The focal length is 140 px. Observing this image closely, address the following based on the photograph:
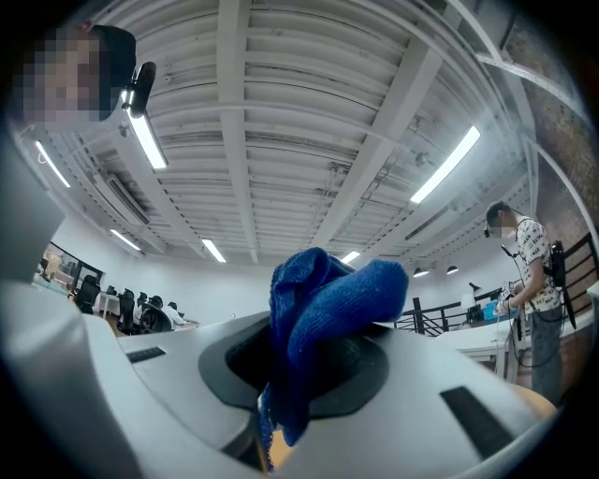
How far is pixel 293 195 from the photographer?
2.19 metres

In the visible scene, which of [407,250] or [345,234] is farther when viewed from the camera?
[407,250]

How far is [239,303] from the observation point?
3.25 meters

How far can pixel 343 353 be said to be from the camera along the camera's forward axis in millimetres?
66

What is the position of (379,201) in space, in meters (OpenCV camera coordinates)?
(1.418, -0.645, 2.250)

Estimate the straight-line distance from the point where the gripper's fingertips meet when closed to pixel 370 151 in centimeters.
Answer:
177.1

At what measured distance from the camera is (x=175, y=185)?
1887mm

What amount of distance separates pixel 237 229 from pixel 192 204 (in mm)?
1093

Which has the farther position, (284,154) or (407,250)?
(407,250)

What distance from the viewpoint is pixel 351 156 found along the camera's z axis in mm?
1603

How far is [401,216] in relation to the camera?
2.52m

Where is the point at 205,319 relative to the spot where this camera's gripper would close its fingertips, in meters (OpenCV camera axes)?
(-2.318, 1.975, 2.758)

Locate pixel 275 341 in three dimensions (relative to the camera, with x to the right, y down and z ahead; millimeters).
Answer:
(-15, 66, 78)

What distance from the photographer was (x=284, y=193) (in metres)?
2.14

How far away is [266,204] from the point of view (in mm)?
2352

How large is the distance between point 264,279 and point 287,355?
3883mm

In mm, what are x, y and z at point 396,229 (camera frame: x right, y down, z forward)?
(2163, -190, 2773)

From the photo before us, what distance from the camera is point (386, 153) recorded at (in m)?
1.23

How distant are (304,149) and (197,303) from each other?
4104 mm

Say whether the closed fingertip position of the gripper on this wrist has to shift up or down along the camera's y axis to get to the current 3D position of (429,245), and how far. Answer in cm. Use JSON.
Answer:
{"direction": "down", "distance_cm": 14.1}

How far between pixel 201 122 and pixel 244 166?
0.76 metres

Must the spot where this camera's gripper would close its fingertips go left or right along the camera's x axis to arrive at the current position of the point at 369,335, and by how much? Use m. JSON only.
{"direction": "right", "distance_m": 0.045}

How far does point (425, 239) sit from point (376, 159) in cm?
288.3

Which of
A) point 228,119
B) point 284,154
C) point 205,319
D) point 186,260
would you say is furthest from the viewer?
point 186,260

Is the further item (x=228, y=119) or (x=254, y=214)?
(x=254, y=214)

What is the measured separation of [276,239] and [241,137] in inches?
91.98

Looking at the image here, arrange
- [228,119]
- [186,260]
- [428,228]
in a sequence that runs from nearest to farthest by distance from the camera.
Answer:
[228,119], [428,228], [186,260]
